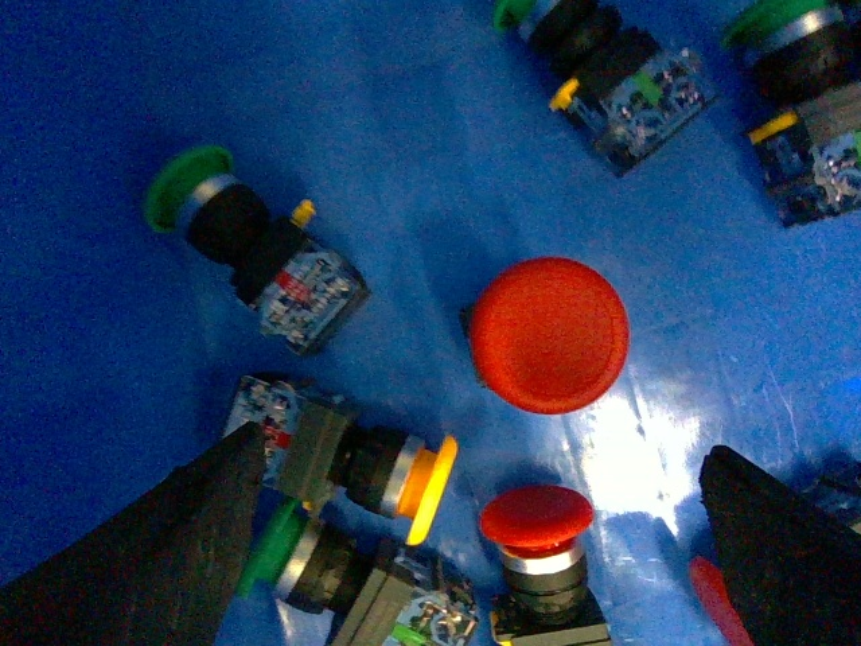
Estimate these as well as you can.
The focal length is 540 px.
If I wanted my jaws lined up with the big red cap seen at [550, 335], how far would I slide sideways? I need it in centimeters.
I'd say 1.9 cm to the right.
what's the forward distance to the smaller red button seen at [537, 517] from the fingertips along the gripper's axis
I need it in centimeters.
About 4.0 cm.
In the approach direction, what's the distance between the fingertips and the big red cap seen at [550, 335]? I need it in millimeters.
Around 30 mm forward.
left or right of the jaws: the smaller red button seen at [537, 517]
Going by the photo, right.
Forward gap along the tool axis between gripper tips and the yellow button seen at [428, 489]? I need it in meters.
0.041 m along the approach axis.
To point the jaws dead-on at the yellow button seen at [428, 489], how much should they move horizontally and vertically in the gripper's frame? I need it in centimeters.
The in-plane displacement from the gripper axis to the yellow button seen at [428, 489] amounts to 0.9 cm to the left and 5.6 cm down.
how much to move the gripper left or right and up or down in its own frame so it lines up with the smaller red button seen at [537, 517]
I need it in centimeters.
The gripper should go 2.5 cm to the right and 6.7 cm down.
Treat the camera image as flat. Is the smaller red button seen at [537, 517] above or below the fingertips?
The smaller red button seen at [537, 517] appears below the fingertips in the camera image.
